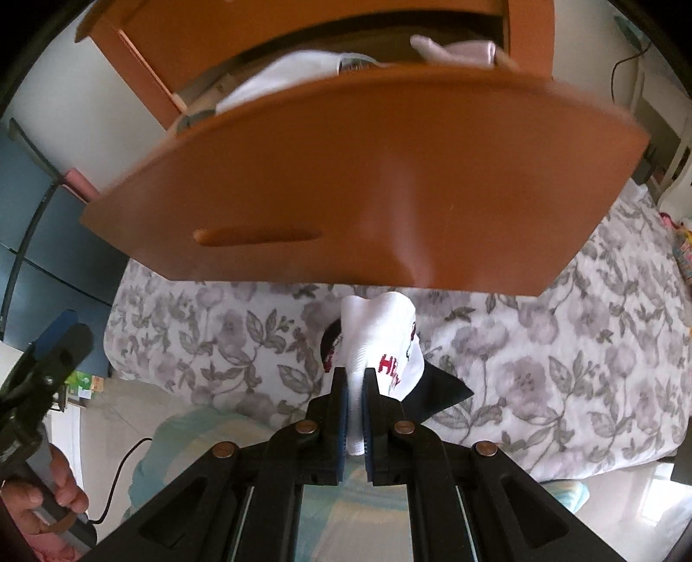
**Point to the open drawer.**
column 363, row 182

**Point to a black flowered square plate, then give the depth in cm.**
I can't spot any black flowered square plate.

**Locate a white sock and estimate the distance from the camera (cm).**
column 376, row 342, 14.6 cm

